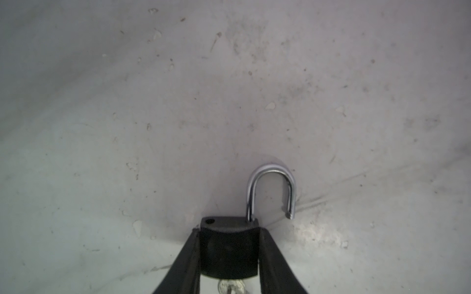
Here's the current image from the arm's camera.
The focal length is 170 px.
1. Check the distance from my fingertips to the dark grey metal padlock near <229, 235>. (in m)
0.012 m
